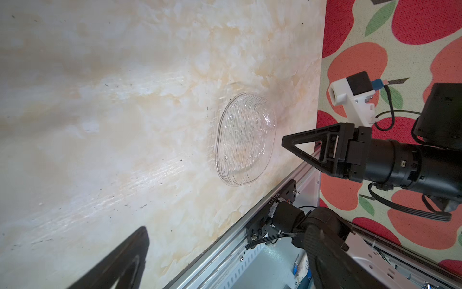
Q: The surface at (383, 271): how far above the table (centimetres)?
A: 20.8 centimeters.
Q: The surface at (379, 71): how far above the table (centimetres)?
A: 11.3 centimeters.
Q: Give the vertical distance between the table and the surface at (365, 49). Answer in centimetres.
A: 7.7 centimeters.
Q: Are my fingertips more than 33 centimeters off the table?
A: No.
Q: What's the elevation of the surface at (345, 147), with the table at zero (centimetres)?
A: 14.4 centimeters.
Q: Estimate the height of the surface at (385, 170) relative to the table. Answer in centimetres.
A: 18.2 centimeters.
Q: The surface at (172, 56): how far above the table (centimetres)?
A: 0.0 centimeters.
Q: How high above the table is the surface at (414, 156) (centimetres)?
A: 20.2 centimeters.
